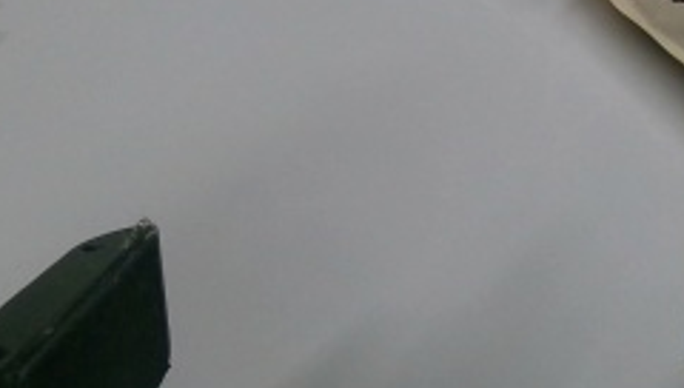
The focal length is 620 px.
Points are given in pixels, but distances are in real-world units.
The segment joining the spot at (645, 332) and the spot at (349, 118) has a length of 9.3 centimeters.
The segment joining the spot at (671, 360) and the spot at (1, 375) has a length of 12.4 centimeters.
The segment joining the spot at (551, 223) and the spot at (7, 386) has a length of 12.2 centimeters.
